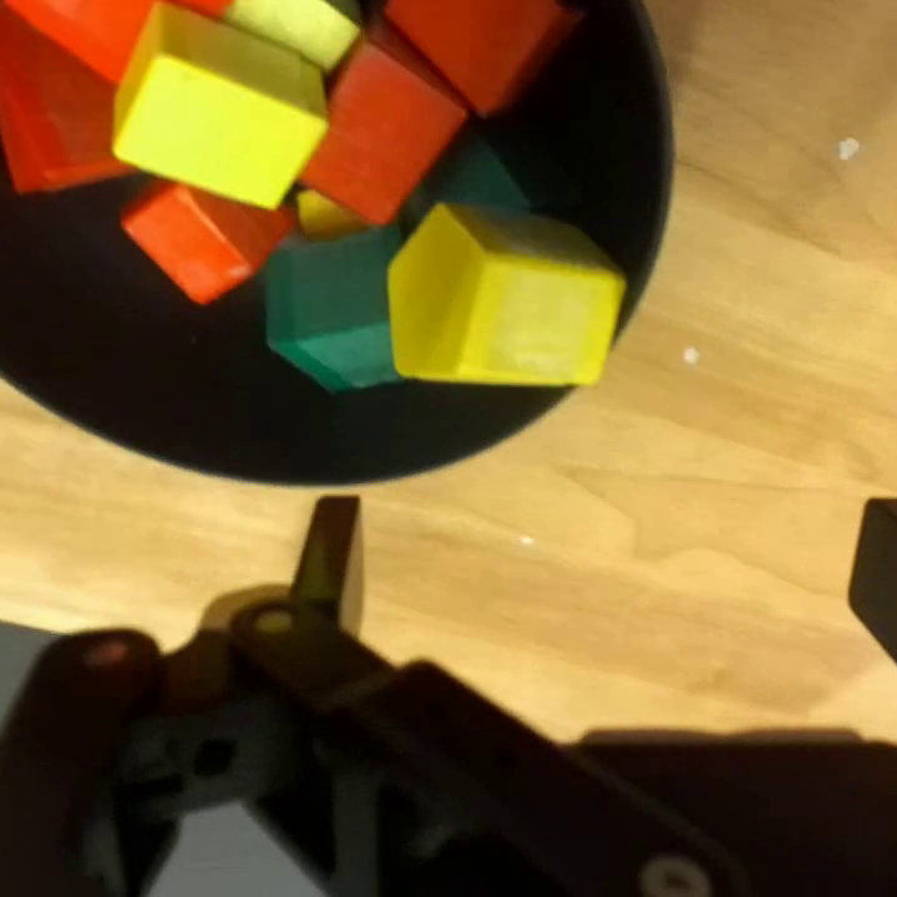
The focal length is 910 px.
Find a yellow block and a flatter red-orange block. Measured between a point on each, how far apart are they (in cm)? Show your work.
Yellow block: at (507, 288), depth ≈ 18.2 cm
Flatter red-orange block: at (396, 113), depth ≈ 20.0 cm
Difference in the image plane ≈ 4.7 cm
Depth difference = 20.0 - 18.2 = 1.8 cm
Distance = sqrt(difference in the image plane^2 + depth difference^2) = sqrt(4.7^2 + 1.8^2) = 5.0 cm
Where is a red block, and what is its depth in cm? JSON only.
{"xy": [47, 91], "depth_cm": 19.9}
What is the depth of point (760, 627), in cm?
39.9
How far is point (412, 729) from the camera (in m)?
0.09
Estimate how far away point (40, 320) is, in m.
0.22
